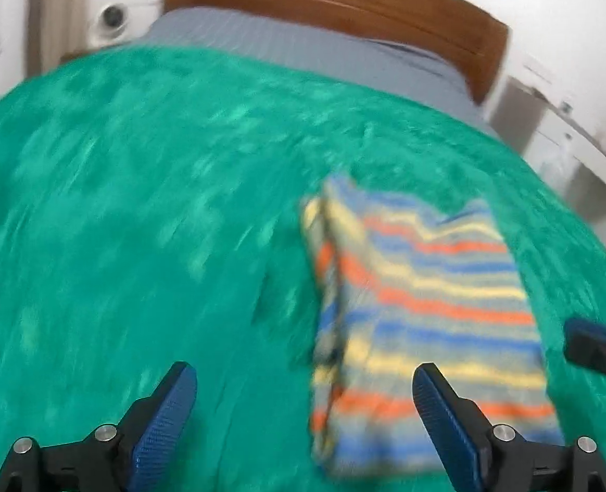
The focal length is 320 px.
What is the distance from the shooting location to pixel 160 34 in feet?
3.22

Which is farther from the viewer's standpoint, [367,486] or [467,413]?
[367,486]

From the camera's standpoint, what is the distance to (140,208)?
234 mm

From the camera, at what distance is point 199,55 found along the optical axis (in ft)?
2.41

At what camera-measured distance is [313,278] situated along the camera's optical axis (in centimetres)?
22.2

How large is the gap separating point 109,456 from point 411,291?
7.82 inches

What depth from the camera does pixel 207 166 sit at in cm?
30.2

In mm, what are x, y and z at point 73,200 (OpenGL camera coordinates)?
(-195, 44, -222)

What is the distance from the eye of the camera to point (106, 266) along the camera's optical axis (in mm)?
186

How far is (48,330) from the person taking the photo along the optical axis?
14.1cm

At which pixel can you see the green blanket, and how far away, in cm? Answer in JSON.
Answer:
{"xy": [98, 226], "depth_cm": 20.9}

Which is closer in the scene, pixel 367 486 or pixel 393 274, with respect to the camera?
pixel 367 486

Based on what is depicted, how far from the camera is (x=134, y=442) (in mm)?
62

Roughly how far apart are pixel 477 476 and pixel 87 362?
0.18 meters

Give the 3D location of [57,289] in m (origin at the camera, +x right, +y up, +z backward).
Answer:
(-0.158, -0.023, -0.162)

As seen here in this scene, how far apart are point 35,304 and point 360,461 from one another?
210 mm

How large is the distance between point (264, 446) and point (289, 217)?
182 millimetres

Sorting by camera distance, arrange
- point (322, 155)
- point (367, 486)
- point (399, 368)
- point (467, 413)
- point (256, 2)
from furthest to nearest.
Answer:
1. point (256, 2)
2. point (322, 155)
3. point (399, 368)
4. point (367, 486)
5. point (467, 413)

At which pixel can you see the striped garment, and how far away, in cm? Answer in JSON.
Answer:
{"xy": [421, 319], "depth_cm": 19.3}
